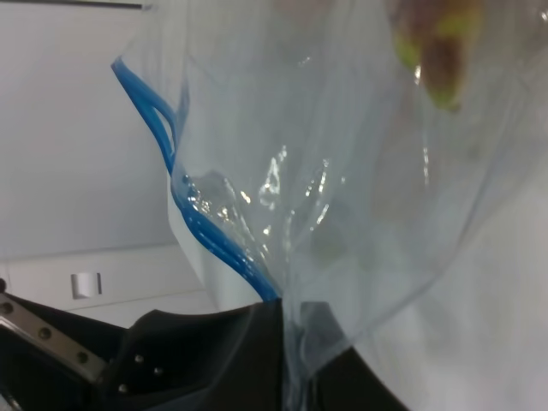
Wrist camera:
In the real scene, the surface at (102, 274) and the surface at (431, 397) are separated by 1044 millimetres, point to point.
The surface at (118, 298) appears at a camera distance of 1262 millimetres.
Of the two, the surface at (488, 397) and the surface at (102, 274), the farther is the surface at (102, 274).
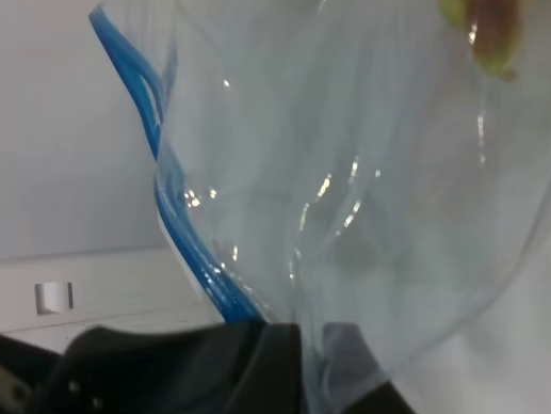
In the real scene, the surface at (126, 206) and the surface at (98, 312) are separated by 340 millimetres, point to point.
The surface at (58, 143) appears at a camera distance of 919 millimetres.
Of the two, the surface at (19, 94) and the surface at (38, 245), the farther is the surface at (38, 245).
